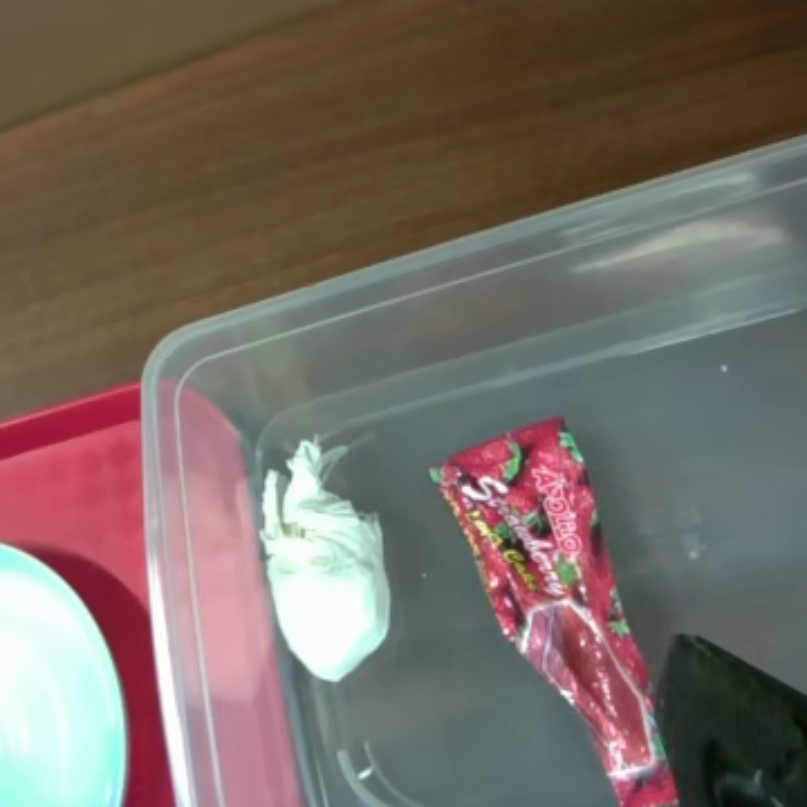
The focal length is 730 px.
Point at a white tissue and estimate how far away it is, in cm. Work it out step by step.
Position in the image: (319, 536)
Endpoints: (306, 442), (342, 677)
Apparent span = √((342 − 306)² + (677 − 442)²) = 238 px
Actual span ≈ 9.0 cm
Distance = focal length × actual span / apparent span = 730 × 9.0 / 238 = 27.6 cm
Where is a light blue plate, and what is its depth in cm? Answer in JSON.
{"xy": [39, 754], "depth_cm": 30.2}
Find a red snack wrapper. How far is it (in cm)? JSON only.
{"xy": [512, 483], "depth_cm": 28.2}
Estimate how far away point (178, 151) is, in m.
0.416
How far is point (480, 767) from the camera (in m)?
0.262
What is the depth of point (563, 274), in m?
0.242
